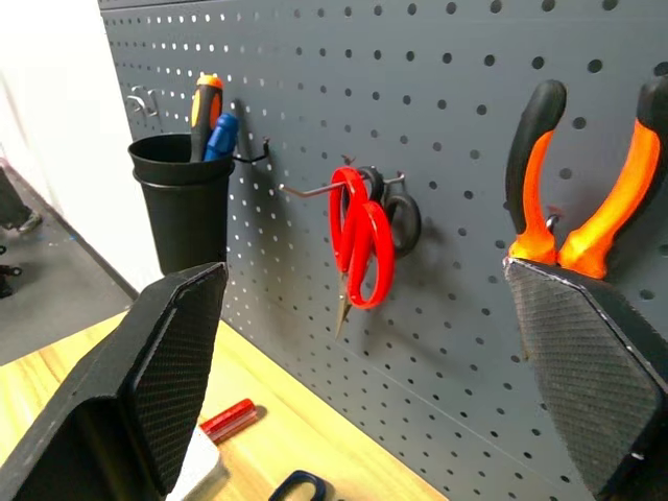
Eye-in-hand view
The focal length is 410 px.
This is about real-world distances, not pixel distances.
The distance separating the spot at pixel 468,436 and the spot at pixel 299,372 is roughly 0.219 m.
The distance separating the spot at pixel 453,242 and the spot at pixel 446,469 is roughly 0.222 m.
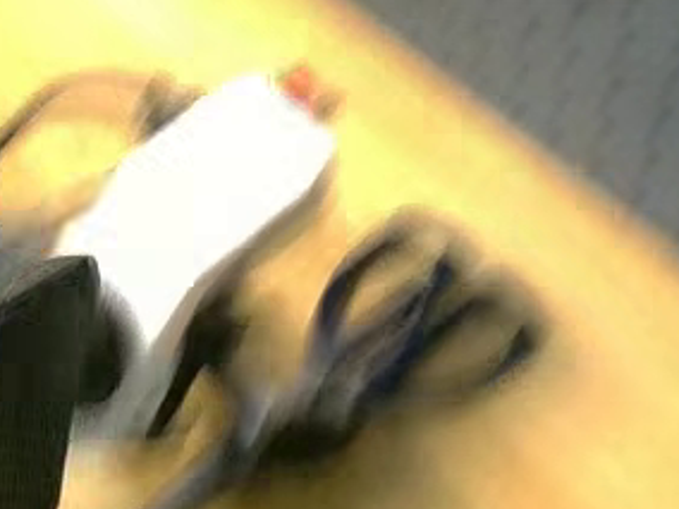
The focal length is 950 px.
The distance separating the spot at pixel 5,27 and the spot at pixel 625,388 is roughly 0.375 m.
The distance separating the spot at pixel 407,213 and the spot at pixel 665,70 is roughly 0.123 m.
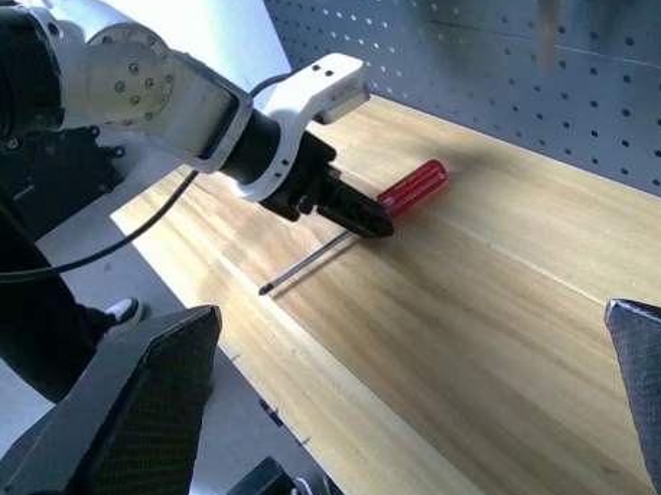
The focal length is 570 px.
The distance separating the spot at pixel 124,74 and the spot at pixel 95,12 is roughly 0.031 m.
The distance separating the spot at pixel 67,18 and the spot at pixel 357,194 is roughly 0.222 m.
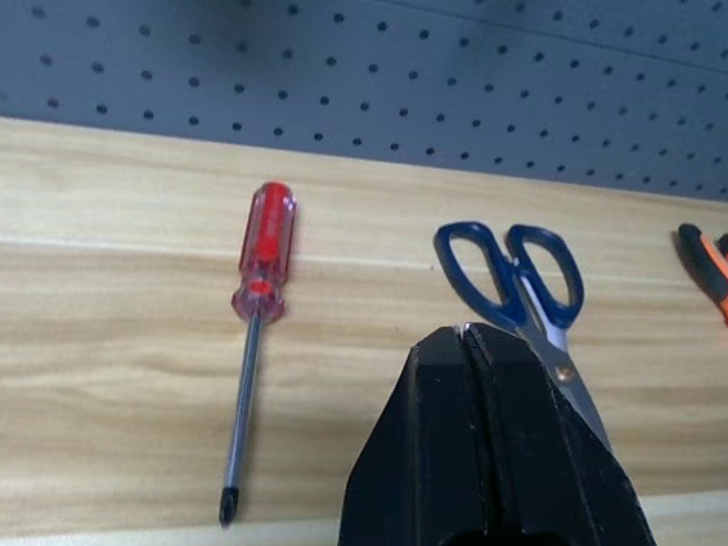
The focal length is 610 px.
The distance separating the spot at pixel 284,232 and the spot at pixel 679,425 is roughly 0.210 m.
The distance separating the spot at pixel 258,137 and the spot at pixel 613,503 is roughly 0.351 m.
